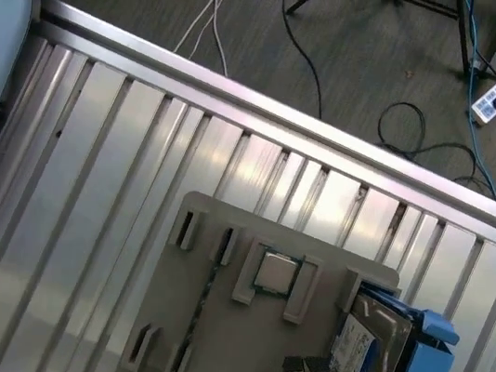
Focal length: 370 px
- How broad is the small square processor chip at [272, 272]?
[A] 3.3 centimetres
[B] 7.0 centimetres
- A
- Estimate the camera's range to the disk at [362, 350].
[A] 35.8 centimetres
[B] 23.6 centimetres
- B
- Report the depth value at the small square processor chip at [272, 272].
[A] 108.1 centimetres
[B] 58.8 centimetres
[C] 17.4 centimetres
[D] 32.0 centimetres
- D
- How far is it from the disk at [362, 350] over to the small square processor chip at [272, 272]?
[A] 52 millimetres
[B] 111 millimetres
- B
